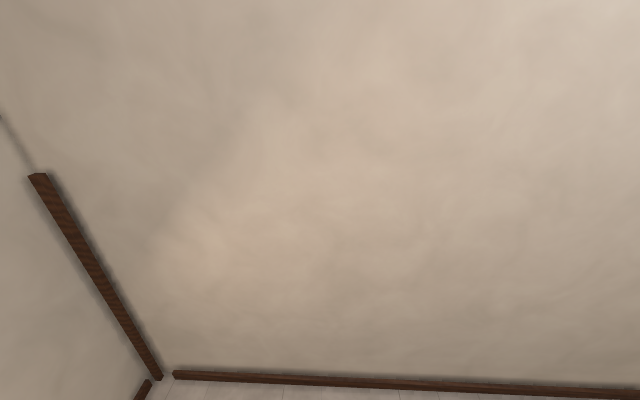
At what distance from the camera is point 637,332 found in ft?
5.106

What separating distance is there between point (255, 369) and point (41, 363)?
50.05 inches

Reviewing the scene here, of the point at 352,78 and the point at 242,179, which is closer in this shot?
the point at 352,78

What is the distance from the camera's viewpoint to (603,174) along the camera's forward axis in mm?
1077

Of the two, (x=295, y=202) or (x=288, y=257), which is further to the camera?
(x=288, y=257)

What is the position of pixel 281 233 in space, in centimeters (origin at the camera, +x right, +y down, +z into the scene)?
(-20.7, 18.0, 130.8)

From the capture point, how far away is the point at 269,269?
56.57 inches

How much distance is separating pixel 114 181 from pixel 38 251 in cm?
52.3

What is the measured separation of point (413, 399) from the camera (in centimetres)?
185.6

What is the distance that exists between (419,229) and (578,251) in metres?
0.851

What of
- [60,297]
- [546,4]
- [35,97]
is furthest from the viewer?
[60,297]

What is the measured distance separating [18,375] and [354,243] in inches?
67.46

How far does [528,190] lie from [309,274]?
46.38 inches

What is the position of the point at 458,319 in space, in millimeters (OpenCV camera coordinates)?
(893, 771, 1573)

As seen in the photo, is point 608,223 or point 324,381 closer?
point 608,223

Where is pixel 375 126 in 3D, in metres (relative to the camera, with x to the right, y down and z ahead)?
(0.233, -0.308, 1.022)

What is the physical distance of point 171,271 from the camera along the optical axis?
1480 mm

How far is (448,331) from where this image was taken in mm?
1634

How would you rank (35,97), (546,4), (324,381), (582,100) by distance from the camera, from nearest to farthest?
(546,4), (582,100), (35,97), (324,381)

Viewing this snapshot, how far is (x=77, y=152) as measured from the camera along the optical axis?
113.7cm

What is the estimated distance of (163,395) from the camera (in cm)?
189.4

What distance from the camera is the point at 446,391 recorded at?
1.892 metres

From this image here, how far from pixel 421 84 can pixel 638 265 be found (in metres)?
1.578
